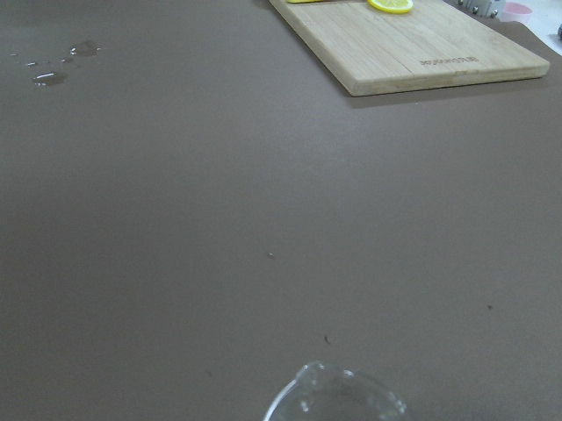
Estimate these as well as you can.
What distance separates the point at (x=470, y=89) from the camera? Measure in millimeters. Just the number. 418
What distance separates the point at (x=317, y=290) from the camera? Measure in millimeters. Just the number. 226
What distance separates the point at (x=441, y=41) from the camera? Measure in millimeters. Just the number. 463
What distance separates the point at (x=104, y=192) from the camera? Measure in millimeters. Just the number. 270
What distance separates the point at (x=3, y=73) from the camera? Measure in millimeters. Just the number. 374
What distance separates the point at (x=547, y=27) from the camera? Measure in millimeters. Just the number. 906
